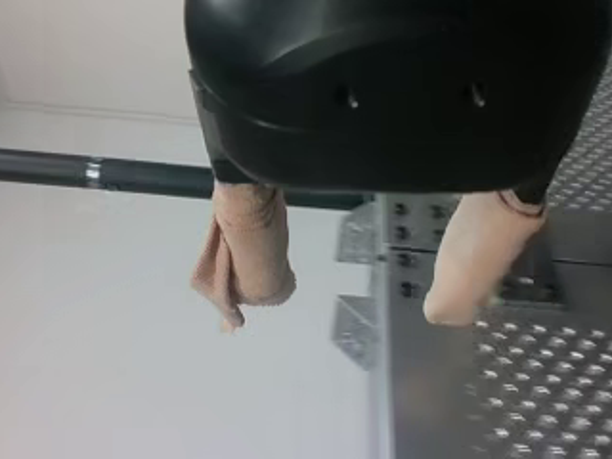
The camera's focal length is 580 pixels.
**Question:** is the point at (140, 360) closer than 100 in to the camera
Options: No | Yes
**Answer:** Yes

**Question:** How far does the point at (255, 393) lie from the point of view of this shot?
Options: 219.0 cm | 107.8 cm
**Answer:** 107.8 cm

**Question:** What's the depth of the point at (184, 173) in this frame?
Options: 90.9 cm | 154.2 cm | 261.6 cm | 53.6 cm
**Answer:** 53.6 cm

